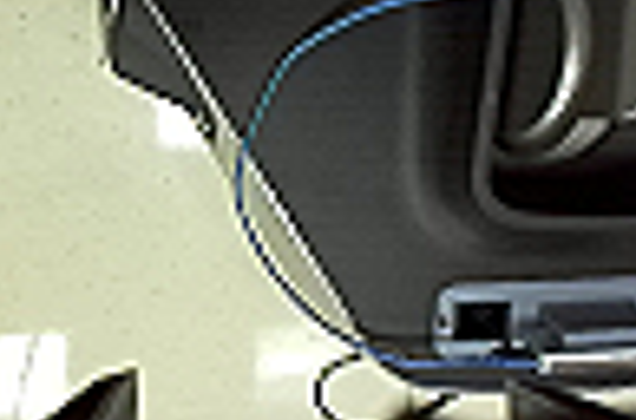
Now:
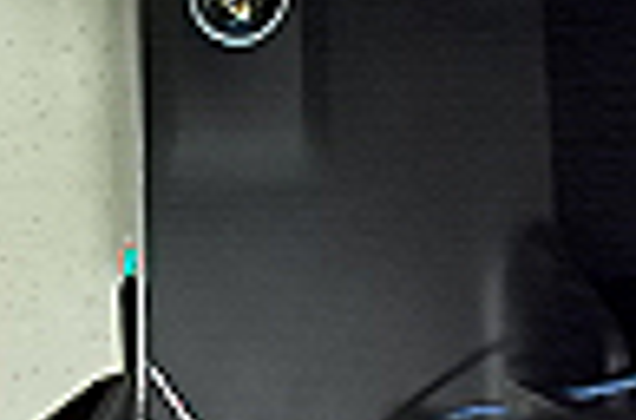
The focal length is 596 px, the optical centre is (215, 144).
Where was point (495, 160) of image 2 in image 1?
out of view
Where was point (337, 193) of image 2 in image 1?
out of view
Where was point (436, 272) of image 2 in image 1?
out of view
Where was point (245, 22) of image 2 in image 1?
out of view
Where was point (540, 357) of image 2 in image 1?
out of view
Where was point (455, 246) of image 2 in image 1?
out of view
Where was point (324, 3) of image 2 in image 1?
out of view
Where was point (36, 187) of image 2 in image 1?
out of view
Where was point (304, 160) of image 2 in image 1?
out of view
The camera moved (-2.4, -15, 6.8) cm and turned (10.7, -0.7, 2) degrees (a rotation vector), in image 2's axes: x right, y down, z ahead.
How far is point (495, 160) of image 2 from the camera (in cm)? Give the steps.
In image 1: out of view, so can't triangulate
Depth by eye ≈ 33.0 cm
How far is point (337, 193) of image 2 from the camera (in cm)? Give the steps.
In image 1: out of view, so can't triangulate
Depth by eye ≈ 32.4 cm
